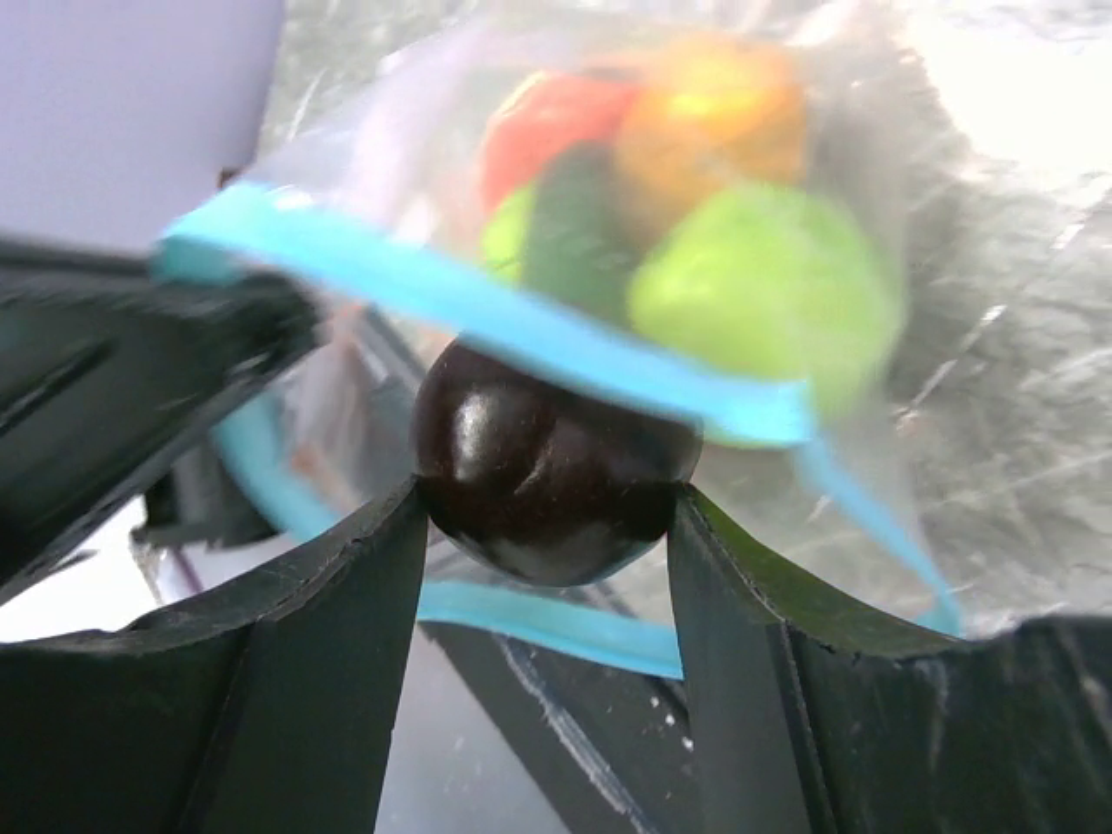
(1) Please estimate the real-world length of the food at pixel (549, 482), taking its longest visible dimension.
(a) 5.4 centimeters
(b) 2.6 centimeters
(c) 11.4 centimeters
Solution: a
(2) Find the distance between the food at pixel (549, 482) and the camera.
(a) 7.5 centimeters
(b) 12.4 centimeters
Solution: b
